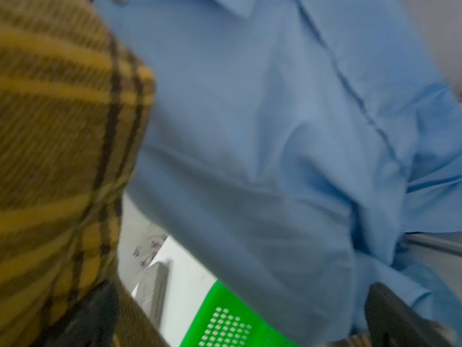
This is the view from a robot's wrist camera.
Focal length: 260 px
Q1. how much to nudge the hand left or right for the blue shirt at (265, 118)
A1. right by 0.020 meters

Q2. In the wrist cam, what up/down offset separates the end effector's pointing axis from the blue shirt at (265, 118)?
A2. up by 0.015 meters

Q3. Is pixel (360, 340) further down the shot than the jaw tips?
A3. yes

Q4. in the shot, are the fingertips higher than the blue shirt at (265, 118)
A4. no

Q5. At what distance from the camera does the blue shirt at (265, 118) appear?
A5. 0.205 meters

